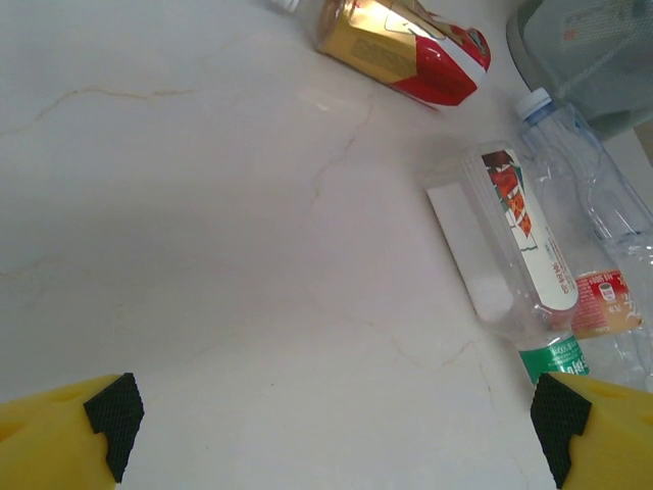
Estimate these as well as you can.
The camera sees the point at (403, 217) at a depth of 31.2 cm.
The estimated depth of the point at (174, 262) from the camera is 22.3 cm.
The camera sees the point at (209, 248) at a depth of 23.4 cm.
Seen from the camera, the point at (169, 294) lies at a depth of 21.6 cm.
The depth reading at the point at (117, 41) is 25.5 cm.
